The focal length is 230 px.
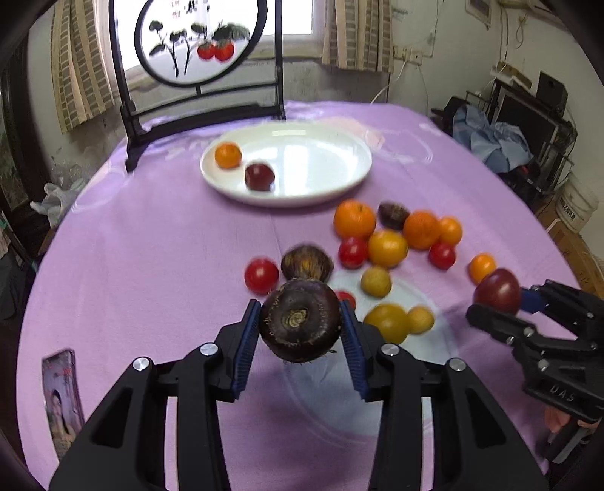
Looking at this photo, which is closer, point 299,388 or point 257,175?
point 299,388

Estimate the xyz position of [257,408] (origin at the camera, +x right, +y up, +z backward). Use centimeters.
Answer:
(-3.0, -11.9, -14.2)

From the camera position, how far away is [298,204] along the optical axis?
0.260m

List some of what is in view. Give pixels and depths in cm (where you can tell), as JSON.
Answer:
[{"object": "dark brown water chestnut", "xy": [299, 324]}, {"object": "picture case", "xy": [62, 400]}, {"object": "black-framed round painted screen", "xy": [196, 41]}, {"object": "white plate", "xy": [324, 150], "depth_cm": 37.7}, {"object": "red plum", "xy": [259, 176], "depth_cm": 26.3}, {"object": "purple cloth", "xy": [150, 246], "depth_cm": 24.1}]

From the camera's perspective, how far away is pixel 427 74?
879mm

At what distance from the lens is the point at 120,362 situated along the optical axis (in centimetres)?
15.1

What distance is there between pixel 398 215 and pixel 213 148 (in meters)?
0.296

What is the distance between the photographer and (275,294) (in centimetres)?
11.4

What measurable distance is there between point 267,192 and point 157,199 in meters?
0.175

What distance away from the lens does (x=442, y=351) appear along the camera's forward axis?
16.5cm

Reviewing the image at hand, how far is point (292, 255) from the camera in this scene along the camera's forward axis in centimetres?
20.8

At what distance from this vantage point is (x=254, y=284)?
194 mm

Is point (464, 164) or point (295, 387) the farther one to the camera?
point (464, 164)

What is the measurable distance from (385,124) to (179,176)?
18.13 inches

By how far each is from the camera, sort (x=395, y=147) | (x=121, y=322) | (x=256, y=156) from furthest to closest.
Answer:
(x=395, y=147)
(x=256, y=156)
(x=121, y=322)

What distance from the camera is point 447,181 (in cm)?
33.1

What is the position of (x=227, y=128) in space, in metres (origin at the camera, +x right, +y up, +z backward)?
(-0.159, 0.268, -0.453)

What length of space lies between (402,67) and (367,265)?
1.242 meters
